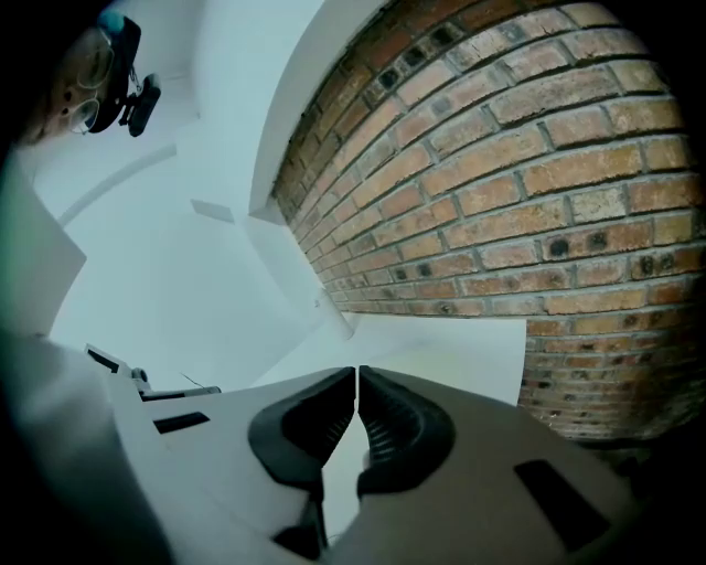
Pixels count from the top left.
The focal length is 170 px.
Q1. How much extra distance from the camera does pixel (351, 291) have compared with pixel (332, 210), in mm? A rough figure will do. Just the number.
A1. 193

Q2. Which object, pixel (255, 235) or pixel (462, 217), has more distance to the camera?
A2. pixel (255, 235)

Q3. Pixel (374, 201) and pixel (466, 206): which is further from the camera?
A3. pixel (374, 201)

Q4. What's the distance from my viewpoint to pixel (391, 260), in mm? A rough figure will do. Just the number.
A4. 488

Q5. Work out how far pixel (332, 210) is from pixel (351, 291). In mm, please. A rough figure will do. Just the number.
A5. 356

